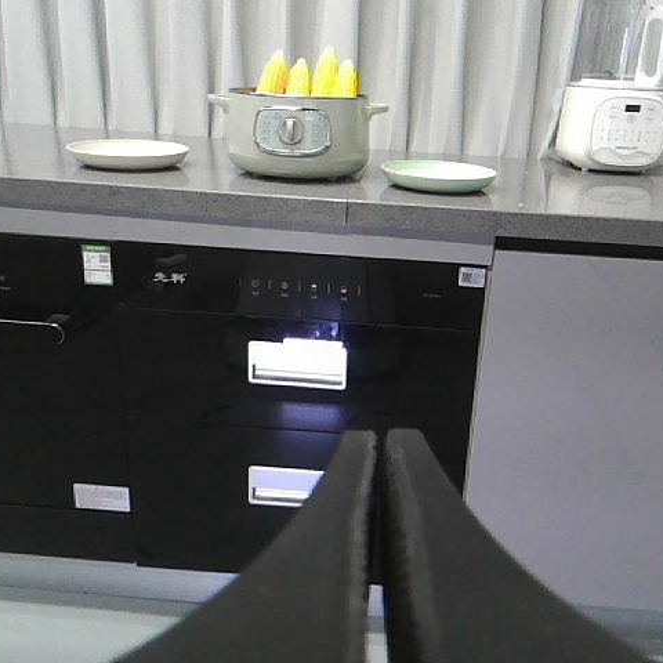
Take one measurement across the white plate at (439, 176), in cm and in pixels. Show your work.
Physical size ≈ 17.7 cm
Endpoints: (384, 172), (493, 180)
Apparent size = sqrt((493 - 384)^2 + (180 - 172)^2) = 109 px
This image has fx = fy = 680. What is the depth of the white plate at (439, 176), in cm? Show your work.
Depth = focal length * physical size / apparent size = 680 * 17.7 / 109 = 110.4 cm
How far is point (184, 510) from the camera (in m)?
1.244
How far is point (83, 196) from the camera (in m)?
1.039
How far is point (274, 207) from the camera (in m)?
1.025
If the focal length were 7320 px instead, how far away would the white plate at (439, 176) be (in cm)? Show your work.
Depth = focal length * physical size / apparent size = 7320 * 17.7 / 109 = 1188.7 cm
